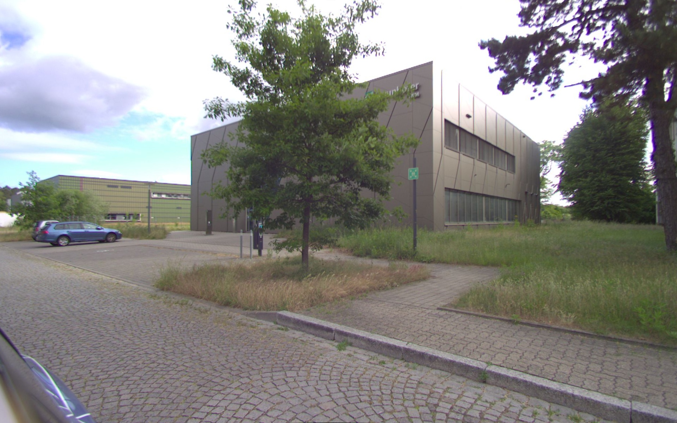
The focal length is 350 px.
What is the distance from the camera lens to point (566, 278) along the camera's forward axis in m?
6.22

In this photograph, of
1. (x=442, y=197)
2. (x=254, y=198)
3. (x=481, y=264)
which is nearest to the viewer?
(x=254, y=198)

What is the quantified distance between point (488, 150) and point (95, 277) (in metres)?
27.2

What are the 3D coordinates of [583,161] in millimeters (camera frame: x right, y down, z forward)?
(30155, -5708, 42435)

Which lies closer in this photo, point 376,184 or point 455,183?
point 376,184

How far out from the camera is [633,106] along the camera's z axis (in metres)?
8.67

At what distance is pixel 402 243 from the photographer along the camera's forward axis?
1288cm

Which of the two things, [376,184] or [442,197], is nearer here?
[376,184]

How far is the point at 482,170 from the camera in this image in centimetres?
2591

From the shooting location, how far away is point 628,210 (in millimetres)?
38135

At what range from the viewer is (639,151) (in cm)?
3976

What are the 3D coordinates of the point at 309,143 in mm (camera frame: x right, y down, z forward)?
(-601, -1658, 8984)

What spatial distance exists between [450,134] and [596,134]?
29495 millimetres

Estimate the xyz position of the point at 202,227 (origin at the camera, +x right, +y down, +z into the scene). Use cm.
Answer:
(-1322, 165, 3556)

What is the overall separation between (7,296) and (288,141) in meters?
6.37

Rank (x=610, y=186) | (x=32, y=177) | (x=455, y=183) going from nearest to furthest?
(x=455, y=183) → (x=32, y=177) → (x=610, y=186)

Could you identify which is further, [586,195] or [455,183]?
[586,195]

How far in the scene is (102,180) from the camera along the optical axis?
78.1 metres

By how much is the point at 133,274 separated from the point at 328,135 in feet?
24.2

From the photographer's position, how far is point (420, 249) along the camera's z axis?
12.6 metres

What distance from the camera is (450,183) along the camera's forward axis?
21.4 m

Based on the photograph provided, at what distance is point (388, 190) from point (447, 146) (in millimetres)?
15056

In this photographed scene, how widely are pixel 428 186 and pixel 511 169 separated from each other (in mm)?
17934
